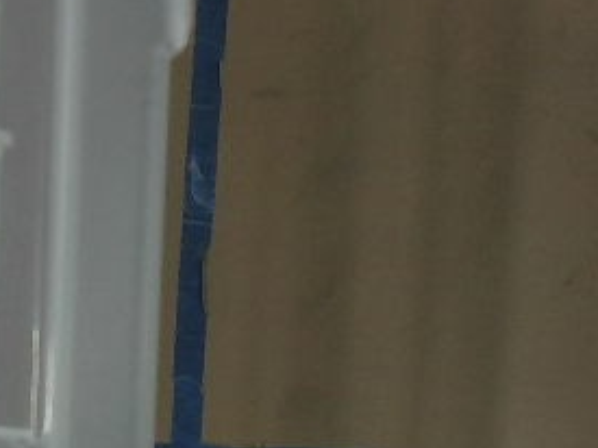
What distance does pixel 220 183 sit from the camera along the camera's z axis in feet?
1.067

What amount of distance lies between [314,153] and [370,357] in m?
0.069

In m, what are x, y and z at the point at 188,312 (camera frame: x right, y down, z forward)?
(-0.036, 0.028, 0.323)

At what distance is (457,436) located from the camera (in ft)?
1.095

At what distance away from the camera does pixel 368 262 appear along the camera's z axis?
0.331 meters

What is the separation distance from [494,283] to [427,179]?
41mm

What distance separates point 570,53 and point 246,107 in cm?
10.7

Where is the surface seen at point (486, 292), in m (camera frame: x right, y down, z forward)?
(0.062, 0.023, 0.336)

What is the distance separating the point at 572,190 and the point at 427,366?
7.5cm

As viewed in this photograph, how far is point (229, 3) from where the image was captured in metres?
0.327

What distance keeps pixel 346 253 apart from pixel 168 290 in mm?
59

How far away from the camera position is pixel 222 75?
0.326 metres

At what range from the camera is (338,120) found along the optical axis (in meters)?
0.330

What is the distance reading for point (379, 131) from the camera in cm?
33.2

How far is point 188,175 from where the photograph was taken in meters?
0.324

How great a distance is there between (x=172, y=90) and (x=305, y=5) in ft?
0.165

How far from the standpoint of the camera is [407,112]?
1.093 ft

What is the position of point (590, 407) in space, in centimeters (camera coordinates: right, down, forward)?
(9.8, 6.2, 33.9)
